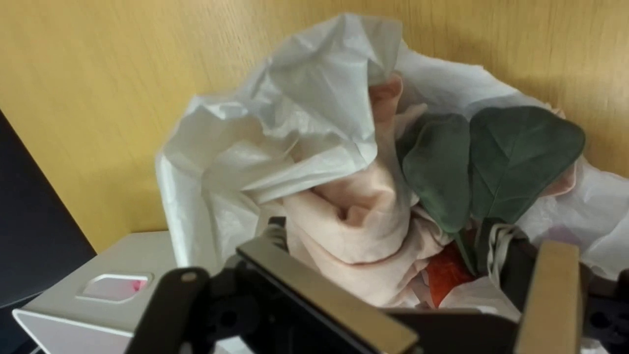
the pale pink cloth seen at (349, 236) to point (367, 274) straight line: 0.036 m
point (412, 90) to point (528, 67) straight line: 0.073 m
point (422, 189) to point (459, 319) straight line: 0.135 m
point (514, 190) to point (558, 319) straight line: 0.169 m
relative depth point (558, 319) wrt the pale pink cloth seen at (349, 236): -0.131 m
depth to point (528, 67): 0.233 m
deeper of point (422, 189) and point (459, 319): point (422, 189)
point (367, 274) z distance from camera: 0.229 m
